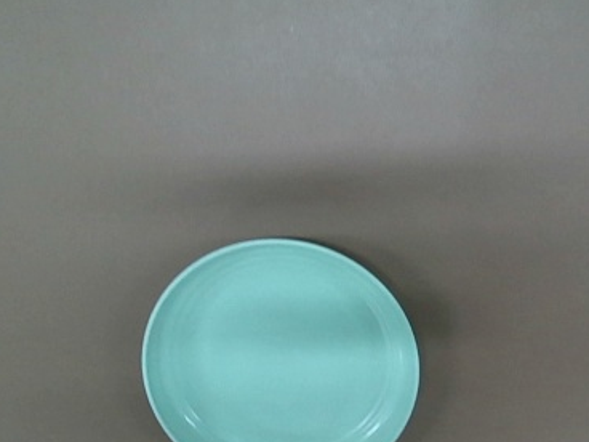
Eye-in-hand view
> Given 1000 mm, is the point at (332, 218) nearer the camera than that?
yes
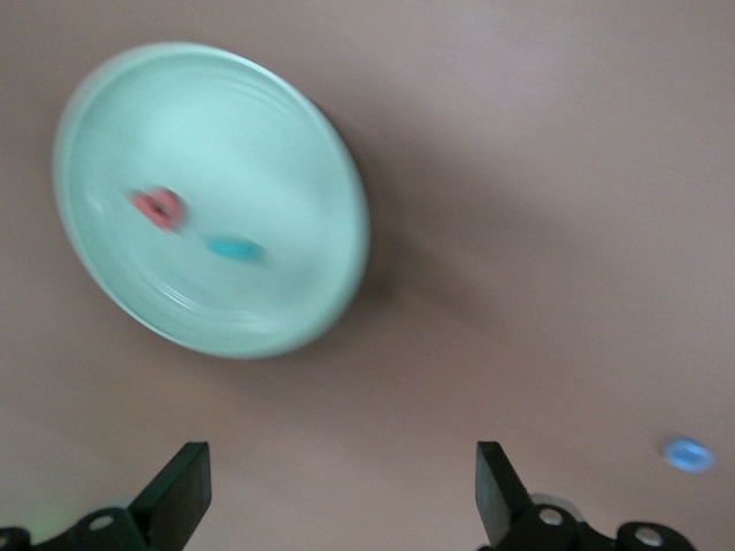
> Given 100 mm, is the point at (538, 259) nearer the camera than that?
no
